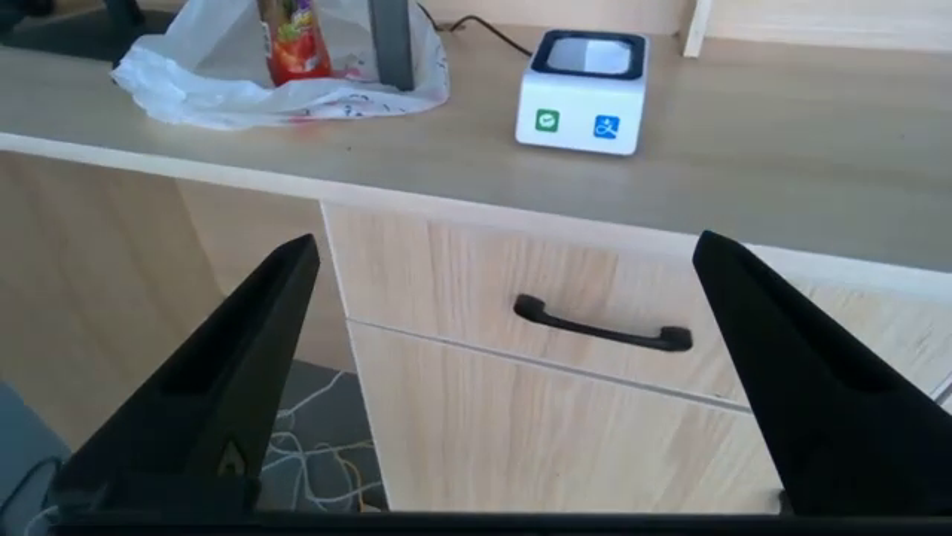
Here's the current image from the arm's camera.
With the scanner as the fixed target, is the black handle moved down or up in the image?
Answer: Up.
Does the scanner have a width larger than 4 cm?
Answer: Yes.
